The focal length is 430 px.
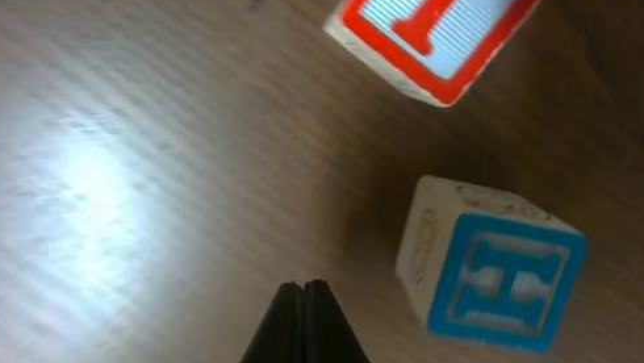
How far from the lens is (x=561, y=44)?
11.3cm

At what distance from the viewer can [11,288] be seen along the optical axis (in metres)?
0.123

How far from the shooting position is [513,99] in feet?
0.383

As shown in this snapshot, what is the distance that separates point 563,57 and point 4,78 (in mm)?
149

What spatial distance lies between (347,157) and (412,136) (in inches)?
0.73

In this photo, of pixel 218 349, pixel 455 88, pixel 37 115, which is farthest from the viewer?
pixel 218 349

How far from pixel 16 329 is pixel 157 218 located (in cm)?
5.8

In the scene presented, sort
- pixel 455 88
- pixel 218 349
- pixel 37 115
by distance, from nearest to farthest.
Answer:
1. pixel 455 88
2. pixel 37 115
3. pixel 218 349

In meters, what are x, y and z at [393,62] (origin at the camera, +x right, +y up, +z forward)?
(0.014, 0.023, 0.082)

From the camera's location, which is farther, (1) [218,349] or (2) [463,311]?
(1) [218,349]

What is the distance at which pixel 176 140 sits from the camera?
11.4cm

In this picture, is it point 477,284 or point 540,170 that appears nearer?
point 477,284

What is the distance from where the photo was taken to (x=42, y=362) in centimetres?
13.0

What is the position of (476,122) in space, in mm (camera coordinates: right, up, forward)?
(42, 16, 118)

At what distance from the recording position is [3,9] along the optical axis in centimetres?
10.2

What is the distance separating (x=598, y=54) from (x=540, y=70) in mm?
16

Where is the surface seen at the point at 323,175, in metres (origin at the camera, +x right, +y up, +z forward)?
(0.000, 0.002, 0.120)

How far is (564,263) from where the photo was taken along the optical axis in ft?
0.320

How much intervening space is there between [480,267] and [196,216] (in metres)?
0.075

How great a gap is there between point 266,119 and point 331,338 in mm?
64

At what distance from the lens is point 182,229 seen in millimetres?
121

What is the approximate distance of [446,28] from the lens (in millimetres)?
81

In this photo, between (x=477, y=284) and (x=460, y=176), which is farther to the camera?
(x=460, y=176)
